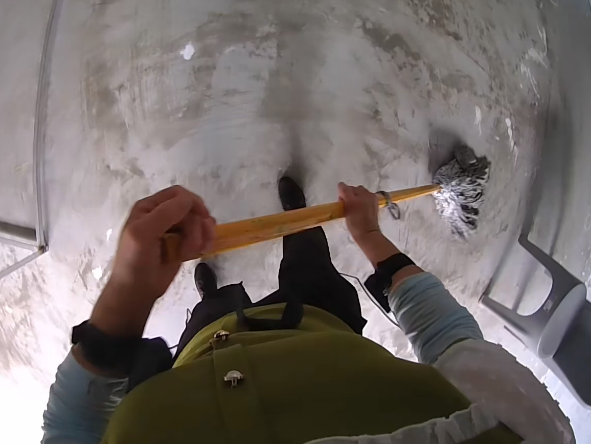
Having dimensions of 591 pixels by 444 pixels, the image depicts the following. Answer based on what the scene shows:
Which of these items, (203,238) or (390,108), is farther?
(390,108)

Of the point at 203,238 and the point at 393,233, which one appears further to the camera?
the point at 393,233

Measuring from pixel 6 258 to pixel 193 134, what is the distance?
48.56 inches

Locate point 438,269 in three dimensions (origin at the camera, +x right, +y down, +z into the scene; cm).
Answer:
(63.7, 20.9, 127.9)

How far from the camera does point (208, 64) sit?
3.271 feet

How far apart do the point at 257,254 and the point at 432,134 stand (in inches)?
33.46

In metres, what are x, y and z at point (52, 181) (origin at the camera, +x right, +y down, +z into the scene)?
(-1.012, -0.168, 1.025)

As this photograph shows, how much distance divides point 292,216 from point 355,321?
0.250 m

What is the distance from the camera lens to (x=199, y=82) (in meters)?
1.015

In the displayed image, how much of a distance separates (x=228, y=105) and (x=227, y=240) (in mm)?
871

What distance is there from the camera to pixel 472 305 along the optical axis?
1.326 metres

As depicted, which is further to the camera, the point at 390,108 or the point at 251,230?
the point at 390,108

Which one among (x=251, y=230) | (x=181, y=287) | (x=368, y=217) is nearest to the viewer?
(x=251, y=230)

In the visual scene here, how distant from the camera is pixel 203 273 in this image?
1143mm

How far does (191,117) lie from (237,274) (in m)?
0.616

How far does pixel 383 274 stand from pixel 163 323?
42.41 inches

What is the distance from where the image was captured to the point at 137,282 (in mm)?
241

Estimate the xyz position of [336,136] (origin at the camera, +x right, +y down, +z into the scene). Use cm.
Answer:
(15.6, -31.1, 112.0)

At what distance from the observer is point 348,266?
1189mm

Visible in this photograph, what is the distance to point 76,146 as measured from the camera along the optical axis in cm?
101.0

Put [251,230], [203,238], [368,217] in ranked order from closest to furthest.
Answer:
1. [203,238]
2. [251,230]
3. [368,217]

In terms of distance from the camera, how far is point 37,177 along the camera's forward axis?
38.90 inches

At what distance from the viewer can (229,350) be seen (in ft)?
0.786
